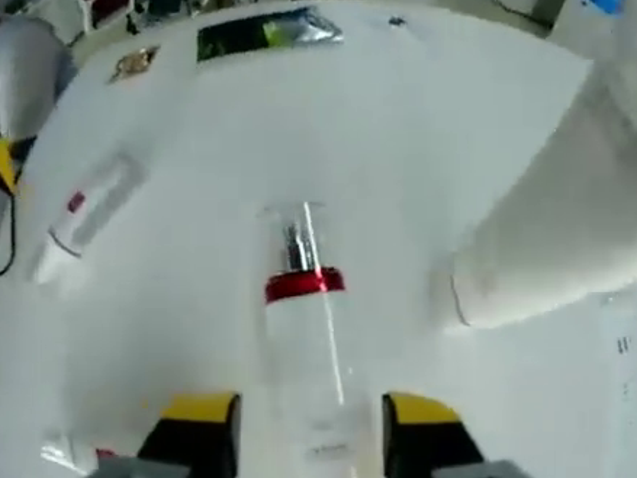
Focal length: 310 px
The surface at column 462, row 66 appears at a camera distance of eleven inches.
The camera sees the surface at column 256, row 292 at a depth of seven inches.
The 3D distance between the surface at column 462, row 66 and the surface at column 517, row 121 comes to three inches.
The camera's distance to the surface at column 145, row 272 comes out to seven inches.
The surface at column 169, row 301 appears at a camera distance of six inches.
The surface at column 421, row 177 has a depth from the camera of eight inches.
